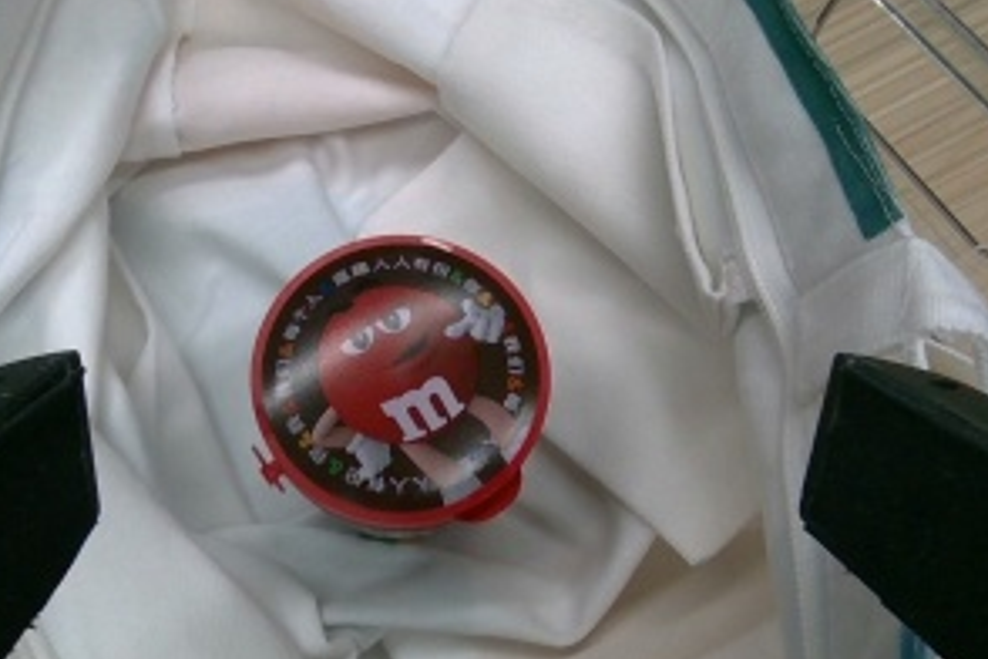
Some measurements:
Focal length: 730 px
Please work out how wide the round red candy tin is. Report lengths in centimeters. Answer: 6.2 cm
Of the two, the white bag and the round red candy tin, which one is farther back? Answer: The white bag
